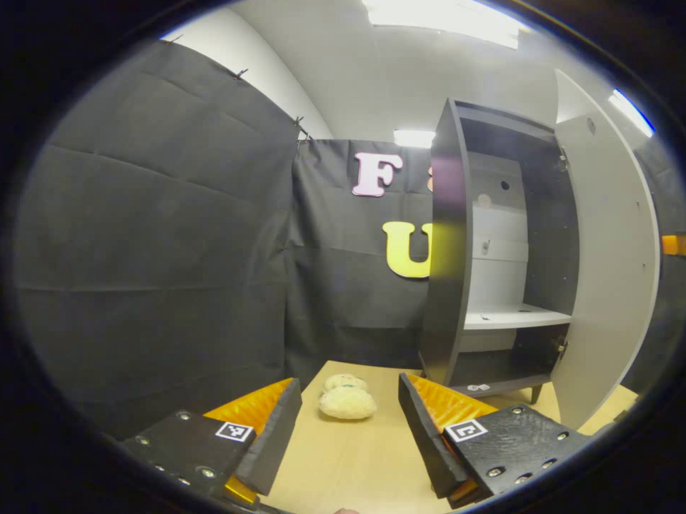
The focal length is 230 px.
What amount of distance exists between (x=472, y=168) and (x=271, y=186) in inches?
10.93

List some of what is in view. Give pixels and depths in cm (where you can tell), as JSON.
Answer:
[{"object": "desk", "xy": [354, 465]}, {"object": "door", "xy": [609, 270]}, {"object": "shelf", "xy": [514, 318], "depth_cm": 12.7}, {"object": "cream plush toy", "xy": [347, 398], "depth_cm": 13.7}, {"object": "cabinet", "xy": [504, 270], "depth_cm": 18.9}]

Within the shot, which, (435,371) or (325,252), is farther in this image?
(325,252)

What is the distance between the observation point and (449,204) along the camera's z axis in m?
0.153

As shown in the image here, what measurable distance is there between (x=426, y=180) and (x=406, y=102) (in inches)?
25.34

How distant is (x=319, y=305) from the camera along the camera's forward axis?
0.329m

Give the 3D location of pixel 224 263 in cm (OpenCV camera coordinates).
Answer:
(-14.1, 0.8, 24.8)

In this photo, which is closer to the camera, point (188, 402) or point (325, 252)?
point (188, 402)

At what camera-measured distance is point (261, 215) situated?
0.995 feet

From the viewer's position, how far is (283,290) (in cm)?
32.5

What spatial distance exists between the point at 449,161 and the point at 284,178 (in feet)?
0.914

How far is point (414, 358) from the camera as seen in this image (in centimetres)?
31.2

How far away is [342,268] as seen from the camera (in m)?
0.335

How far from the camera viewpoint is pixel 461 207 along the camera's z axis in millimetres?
130

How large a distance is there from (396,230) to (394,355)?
0.727ft

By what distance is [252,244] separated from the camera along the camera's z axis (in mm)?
287

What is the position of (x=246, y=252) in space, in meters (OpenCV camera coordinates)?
(-0.125, -0.007, 0.278)

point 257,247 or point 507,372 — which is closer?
point 507,372
